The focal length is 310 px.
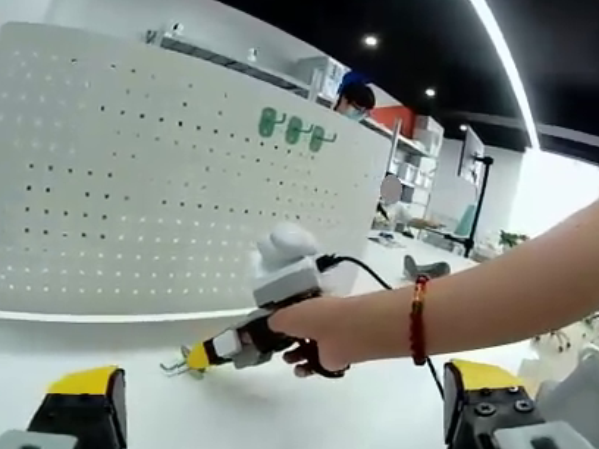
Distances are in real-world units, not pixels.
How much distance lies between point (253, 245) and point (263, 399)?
24.4 cm

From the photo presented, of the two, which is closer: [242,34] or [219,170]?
[219,170]

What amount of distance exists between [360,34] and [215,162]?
361.5 centimetres

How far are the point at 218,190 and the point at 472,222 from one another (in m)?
2.086

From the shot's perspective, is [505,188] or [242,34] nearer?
[242,34]

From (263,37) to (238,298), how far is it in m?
3.256

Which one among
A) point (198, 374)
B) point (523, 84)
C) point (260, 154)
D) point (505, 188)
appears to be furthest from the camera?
point (505, 188)

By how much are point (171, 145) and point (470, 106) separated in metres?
5.231

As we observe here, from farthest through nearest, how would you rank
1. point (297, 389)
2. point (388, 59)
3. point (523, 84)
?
point (388, 59), point (523, 84), point (297, 389)

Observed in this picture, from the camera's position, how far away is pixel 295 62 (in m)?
3.261

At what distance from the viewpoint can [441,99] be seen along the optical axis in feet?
14.341

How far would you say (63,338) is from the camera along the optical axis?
28.6cm

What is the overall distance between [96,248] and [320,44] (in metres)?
3.866

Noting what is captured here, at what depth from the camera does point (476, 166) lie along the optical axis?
208.0 cm

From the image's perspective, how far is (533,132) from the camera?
348.0cm

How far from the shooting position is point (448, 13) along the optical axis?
230.6 centimetres

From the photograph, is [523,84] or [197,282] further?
[523,84]

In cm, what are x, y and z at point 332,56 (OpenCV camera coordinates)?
(46.2, -219.9, 363.6)

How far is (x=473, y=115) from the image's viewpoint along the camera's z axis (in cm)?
441.1

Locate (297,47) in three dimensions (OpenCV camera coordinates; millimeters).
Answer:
(2, -2074, 3224)

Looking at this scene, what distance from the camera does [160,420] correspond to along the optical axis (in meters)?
0.235

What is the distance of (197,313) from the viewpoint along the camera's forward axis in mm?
454

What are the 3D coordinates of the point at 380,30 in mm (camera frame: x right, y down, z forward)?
(972, -2222, 2974)
